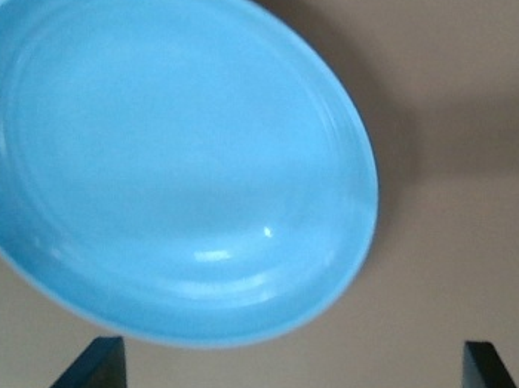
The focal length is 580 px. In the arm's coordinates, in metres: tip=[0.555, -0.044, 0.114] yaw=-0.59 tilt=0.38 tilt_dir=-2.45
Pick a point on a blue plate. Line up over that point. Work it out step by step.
Blue plate: pixel (154, 153)
Going straight down, the gripper lands at: (337, 169)
Error right in the image ≈ -0.088 m
Error up in the image ≈ 0.001 m
Image right, in the arm's axes = (cos(yaw), sin(yaw)) = (cos(-0.59), sin(-0.59)) = (0.831, -0.556)
Image up, in the arm's axes = (-sin(yaw), cos(yaw)) = (0.556, 0.831)
Move = error right × image right + error up × image up = -0.088 × (0.831, -0.556) + 0.001 × (0.556, 0.831) = (-0.073, 0.050) m
Goal = tip + move = (0.555, -0.044) + (-0.073, 0.050) = (0.482, 0.006) m
Distance to move = √((-0.073)² + 0.050²) = 0.088 m
Lined up already (within 0.02 m)? 0.088 ≥ 0.02, so no
